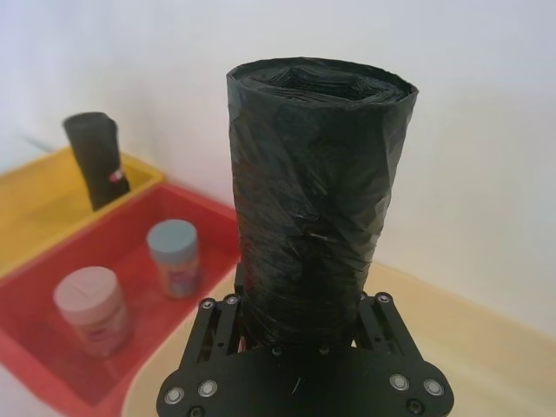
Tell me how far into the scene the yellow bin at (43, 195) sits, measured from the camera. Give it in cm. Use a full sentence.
In this image, the depth of the yellow bin at (43, 195) is roughly 49.1 cm.
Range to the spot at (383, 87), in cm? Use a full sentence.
The depth of the spot at (383, 87) is 9.9 cm.
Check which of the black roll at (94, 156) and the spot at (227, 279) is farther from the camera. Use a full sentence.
Of the black roll at (94, 156) and the spot at (227, 279), the one sitting further away is the black roll at (94, 156).
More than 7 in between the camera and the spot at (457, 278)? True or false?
True.
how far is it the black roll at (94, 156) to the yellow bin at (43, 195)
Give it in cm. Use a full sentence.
Going straight from the black roll at (94, 156) to the yellow bin at (43, 195) covers 17.6 cm.
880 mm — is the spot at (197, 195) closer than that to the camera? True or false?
True.
